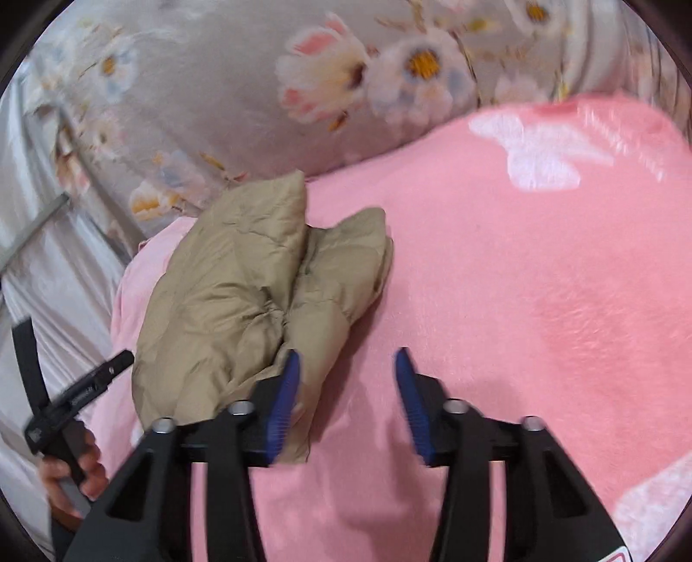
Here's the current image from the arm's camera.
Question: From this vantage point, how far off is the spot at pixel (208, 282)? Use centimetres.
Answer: about 21.3 cm

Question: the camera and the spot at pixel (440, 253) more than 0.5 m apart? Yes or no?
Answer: no

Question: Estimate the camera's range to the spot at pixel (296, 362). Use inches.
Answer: about 4.5 in

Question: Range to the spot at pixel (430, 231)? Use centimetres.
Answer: about 28.8 cm

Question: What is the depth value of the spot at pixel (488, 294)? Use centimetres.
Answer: about 20.7 cm

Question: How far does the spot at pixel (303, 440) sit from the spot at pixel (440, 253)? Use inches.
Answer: about 8.4 in

